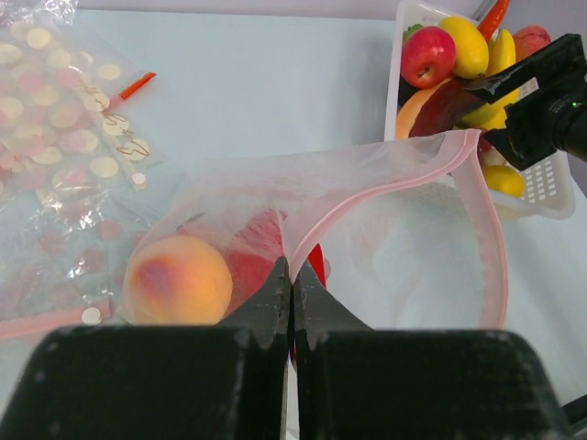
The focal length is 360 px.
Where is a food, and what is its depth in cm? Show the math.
Location: (428, 52)
Edge pixels: (401, 54), (455, 59)
Apparent size = sqrt((455 - 401)^2 + (59 - 54)^2) = 54 px
Physical size: about 7.5 cm
Distance from the camera = focal length * physical size / apparent size = 360 * 7.5 / 54 = 50.0 cm
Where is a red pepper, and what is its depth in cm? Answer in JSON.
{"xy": [488, 27], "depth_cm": 55.6}
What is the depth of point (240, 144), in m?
0.483
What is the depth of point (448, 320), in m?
0.447
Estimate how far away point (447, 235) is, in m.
0.504
